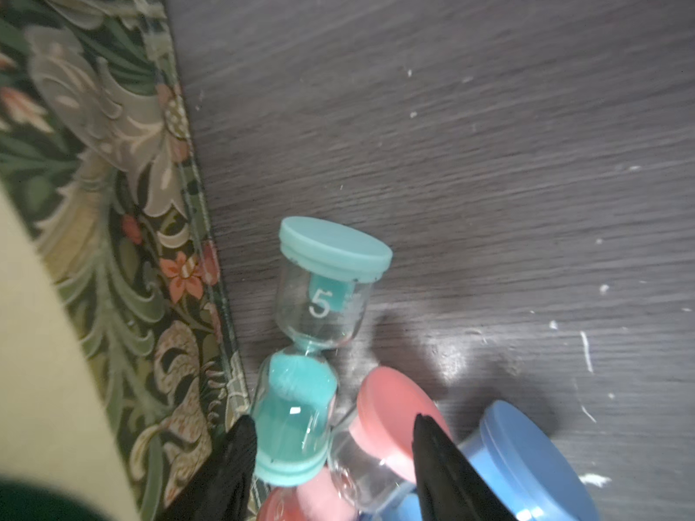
**Checking: how far is point (685, 87) from my camera right now? [mm]**
Around 94 mm.

**I'd like the distance from the camera to point (288, 51). [mm]**
It's about 124 mm away.

**Tell me if point (537, 307) is beyond 210 mm from the camera.**
No.

**How far back from the lens is point (436, 243)? [mm]**
124 mm from the camera.

**Estimate the camera's range to point (556, 31). [mm]**
It's about 99 mm away.

**Along the viewing direction, how far away is point (587, 377)? [mm]**
About 119 mm.

